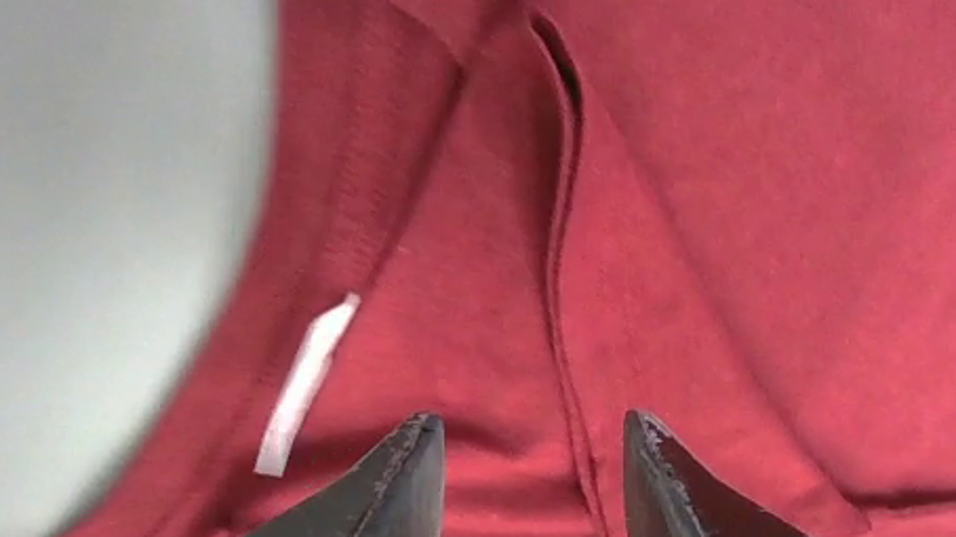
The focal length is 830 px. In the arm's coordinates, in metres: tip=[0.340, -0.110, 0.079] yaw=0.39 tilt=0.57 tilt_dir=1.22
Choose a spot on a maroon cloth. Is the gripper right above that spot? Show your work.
Maroon cloth: pixel (788, 131)
Going straight down, the gripper lands at: (432, 297)
Gap right in the image ≈ 0.099 m
Gap up in the image ≈ 0.031 m
Image right, in the arm's axes = (cos(yaw), sin(yaw)) = (cos(0.39), sin(0.39)) = (0.925, 0.380)
Image up, in the arm's axes = (-sin(yaw), cos(yaw)) = (-0.380, 0.925)
Move = gap right · image right + gap up · image up = 0.099 · (0.925, 0.380) + 0.031 · (-0.380, 0.925) = (0.080, 0.066) m
New position = tip + move = (0.340, -0.110) + (0.080, 0.066) = (0.420, -0.044) m
Length of the move = √(0.080² + 0.066²) = 0.104 m
Lined up (within 0.02 m)? 0.104 ≥ 0.02, so no
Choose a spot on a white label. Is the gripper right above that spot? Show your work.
White label: pixel (304, 384)
Going straight down, the gripper lands at: (432, 297)
Gap right in the image ≈ -0.032 m
Gap up in the image ≈ -0.018 m
Image right, in the arm's axes = (cos(yaw), sin(yaw)) = (cos(0.39), sin(0.39)) = (0.925, 0.380)
Image up, in the arm's axes = (-sin(yaw), cos(yaw)) = (-0.380, 0.925)
Move = gap right · image right + gap up · image up = -0.032 · (0.925, 0.380) + (-0.018) · (-0.380, 0.925) = (-0.023, -0.029) m
New position = tip + move = (0.340, -0.110) + (-0.023, -0.029) = (0.317, -0.139) m
Length of the move = √((-0.023)² + (-0.029)²) = 0.037 m
Lined up (within 0.02 m)? 0.037 ≥ 0.02, so no
